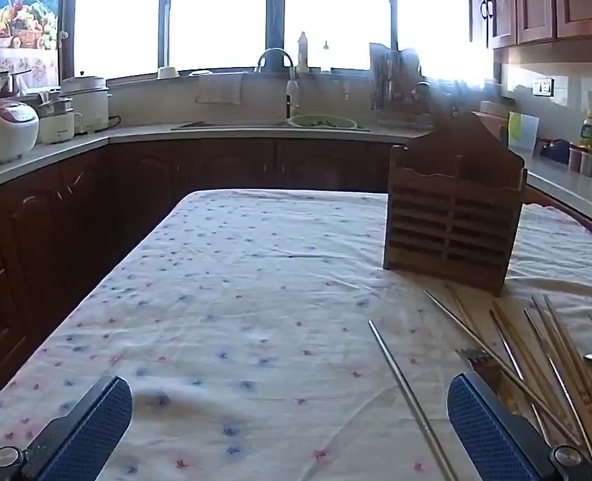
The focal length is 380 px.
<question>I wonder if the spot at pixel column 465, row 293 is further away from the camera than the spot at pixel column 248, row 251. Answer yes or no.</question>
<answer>no</answer>
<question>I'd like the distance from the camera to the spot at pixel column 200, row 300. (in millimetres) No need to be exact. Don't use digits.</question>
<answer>three hundred forty-eight millimetres</answer>
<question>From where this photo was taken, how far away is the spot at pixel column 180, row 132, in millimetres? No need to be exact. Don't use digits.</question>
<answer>one thousand four hundred twenty-six millimetres</answer>
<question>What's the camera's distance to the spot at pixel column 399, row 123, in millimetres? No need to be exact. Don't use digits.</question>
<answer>one thousand seven hundred fifty-one millimetres</answer>
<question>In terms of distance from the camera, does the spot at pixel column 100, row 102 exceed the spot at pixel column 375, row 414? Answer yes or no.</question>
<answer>yes</answer>
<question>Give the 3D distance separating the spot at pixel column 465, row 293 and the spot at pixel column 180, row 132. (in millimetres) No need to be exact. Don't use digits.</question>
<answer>one thousand three hundred seventeen millimetres</answer>
